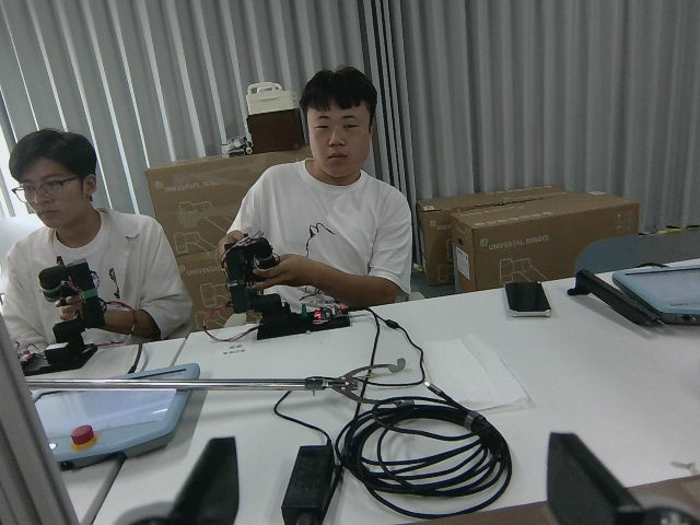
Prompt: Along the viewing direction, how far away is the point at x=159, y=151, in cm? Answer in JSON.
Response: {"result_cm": 306.3}

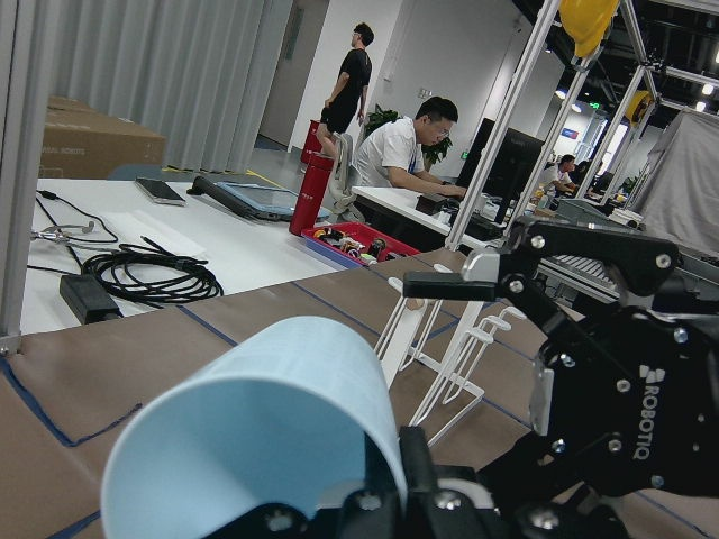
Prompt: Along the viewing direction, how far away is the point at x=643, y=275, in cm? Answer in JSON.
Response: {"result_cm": 19.2}

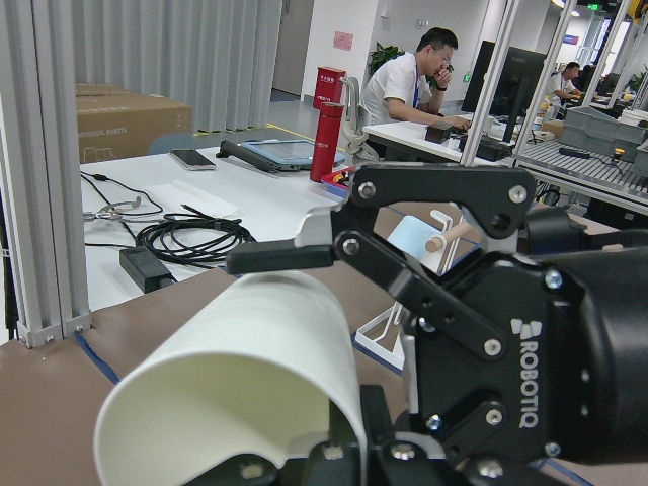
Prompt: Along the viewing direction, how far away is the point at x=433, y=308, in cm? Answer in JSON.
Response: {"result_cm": 15.2}

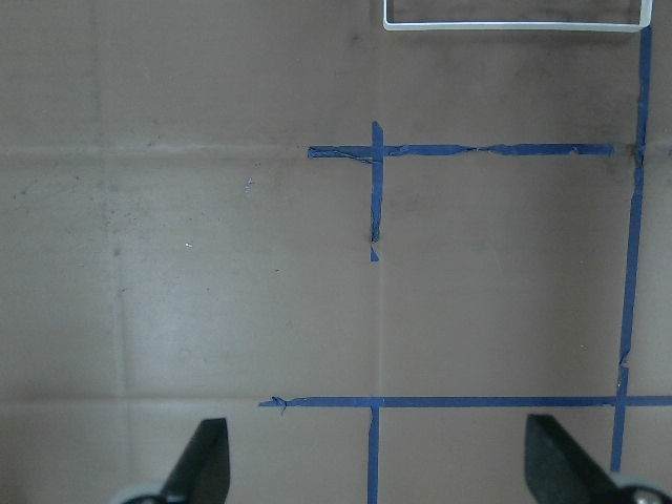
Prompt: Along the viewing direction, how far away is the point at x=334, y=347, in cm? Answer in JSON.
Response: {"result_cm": 47.0}

